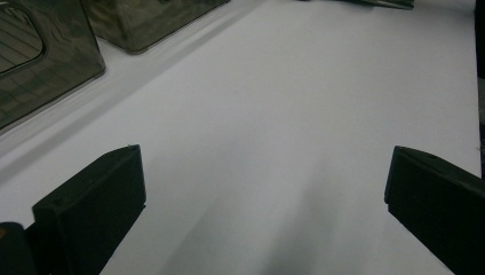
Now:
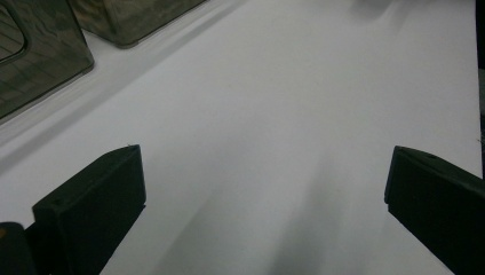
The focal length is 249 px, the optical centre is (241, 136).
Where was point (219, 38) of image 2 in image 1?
[225, 46]
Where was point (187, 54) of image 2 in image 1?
[194, 61]
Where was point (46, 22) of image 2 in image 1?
[63, 29]
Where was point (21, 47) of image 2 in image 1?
[39, 53]
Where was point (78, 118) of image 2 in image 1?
[89, 121]
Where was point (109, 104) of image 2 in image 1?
[119, 108]
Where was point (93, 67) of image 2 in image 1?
[104, 72]
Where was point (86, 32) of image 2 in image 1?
[99, 39]
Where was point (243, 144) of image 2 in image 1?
[248, 149]
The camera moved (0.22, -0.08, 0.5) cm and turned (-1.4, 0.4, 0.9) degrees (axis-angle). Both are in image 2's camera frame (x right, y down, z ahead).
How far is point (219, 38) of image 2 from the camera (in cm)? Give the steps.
Same point in image 1: (225, 46)
Lens distortion: small
Corrected for the turn = (225, 46) rotated by (1.4, -0.4, -0.9) degrees = (222, 39)
Disparity in x = 222 - 219 = 3 px, too small to triangulate
Estimated depth ≈ 22.0 cm
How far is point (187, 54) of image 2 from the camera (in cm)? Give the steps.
Same point in image 1: (194, 61)
Lens distortion: small
Corrected for the turn = (194, 61) rotated by (1.4, -0.4, -0.9) degrees = (191, 55)
Disparity in x = 191 - 187 = 4 px, too small to triangulate
Estimated depth ≈ 20.2 cm
